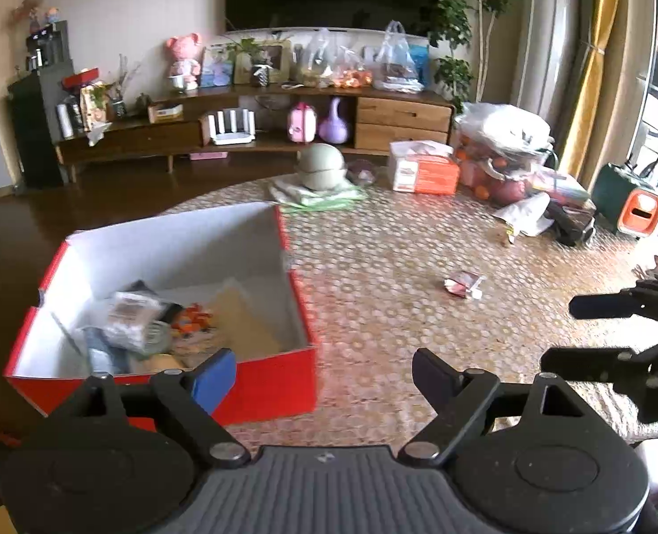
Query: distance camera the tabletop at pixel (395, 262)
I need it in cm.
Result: 47.0cm
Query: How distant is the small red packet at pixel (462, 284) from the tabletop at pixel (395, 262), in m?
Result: 0.102m
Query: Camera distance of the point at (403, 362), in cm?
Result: 33.8cm
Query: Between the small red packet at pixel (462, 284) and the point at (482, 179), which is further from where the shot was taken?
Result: the point at (482, 179)
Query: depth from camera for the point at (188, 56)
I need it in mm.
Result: 1561mm
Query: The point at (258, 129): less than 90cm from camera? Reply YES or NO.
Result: NO
